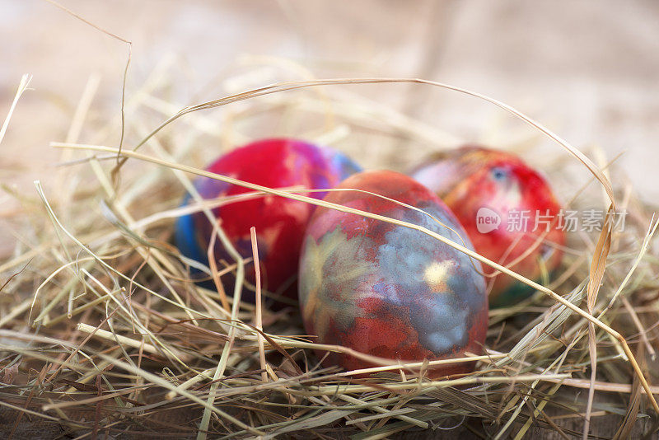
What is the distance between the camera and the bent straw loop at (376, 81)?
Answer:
0.175 meters
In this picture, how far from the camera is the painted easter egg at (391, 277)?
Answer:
0.178 meters
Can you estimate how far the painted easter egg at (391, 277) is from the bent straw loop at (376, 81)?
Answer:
0.046 meters
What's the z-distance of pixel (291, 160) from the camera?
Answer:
0.222 meters
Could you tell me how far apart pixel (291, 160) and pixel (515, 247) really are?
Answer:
0.070 meters
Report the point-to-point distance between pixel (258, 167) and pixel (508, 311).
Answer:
0.084 meters
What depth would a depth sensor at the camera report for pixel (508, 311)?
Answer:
0.216 meters
